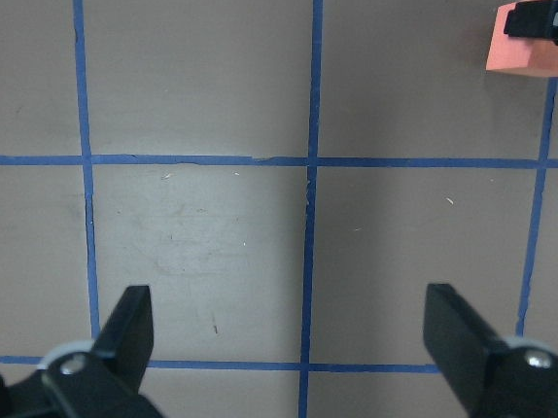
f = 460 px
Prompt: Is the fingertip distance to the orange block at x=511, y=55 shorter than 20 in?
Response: yes

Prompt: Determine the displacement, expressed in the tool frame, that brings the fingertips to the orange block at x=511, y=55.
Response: 8.3 in to the right, then 3.9 in up, then 10.9 in forward

